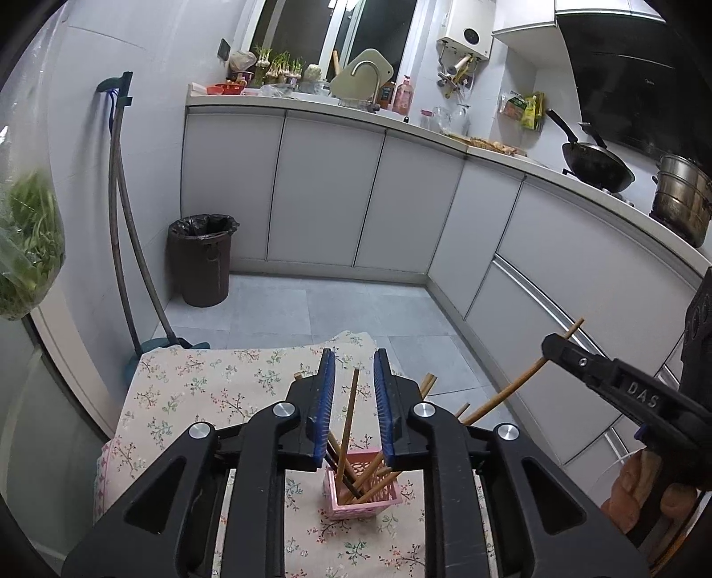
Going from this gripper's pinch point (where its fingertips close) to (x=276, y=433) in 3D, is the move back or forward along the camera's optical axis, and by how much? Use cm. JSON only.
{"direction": "back", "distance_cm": 6.0}

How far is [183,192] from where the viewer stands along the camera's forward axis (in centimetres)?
90.1

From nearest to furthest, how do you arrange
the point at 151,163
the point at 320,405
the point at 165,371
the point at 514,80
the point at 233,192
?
the point at 320,405, the point at 165,371, the point at 151,163, the point at 233,192, the point at 514,80

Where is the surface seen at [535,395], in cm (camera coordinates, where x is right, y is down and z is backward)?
(57.5, 33.9, -69.4)

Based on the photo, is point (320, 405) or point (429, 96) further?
point (429, 96)

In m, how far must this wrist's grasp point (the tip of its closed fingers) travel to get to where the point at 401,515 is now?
0.333

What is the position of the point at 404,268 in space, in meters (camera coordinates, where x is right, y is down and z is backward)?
(0.242, -0.108, -1.367)

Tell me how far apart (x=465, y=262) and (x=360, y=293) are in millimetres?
497

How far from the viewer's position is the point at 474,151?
1.000 meters

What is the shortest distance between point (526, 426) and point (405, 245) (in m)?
0.951

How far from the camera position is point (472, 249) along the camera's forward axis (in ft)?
3.491

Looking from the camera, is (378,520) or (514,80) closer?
(378,520)

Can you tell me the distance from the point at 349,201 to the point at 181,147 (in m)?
0.736

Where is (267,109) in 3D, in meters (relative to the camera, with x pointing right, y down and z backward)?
(-0.328, -0.669, -0.816)

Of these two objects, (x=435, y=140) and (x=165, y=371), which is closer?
(x=165, y=371)

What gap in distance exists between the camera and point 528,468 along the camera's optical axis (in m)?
0.051

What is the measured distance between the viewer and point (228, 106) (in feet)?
2.518

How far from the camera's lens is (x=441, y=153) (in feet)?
3.467

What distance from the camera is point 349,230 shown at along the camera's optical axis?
118.4 centimetres

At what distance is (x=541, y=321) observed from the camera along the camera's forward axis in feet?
2.341

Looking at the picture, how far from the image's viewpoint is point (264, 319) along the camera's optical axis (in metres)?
0.986

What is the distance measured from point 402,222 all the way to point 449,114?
845mm

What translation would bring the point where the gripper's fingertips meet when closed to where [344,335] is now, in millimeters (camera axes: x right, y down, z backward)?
(-27, 70, -506)

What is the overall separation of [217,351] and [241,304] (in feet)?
1.951

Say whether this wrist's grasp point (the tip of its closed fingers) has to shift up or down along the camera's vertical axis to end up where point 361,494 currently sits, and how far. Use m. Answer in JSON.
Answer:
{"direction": "down", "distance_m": 0.217}

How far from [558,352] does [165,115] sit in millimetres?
1046

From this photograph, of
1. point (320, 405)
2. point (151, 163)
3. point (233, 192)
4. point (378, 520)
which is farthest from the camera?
point (233, 192)
